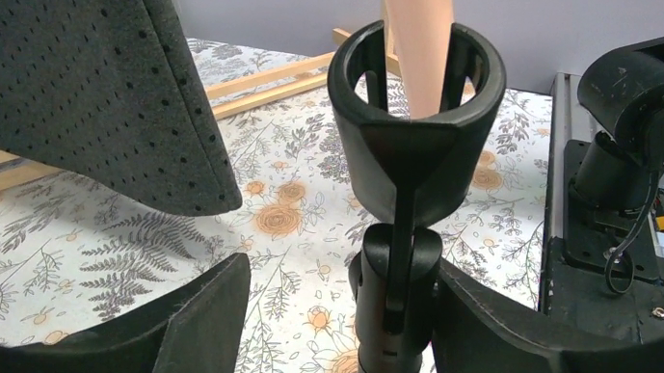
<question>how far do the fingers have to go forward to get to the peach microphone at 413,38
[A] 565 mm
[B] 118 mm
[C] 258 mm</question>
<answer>[B]</answer>
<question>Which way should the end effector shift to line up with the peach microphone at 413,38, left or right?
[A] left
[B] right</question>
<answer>[B]</answer>
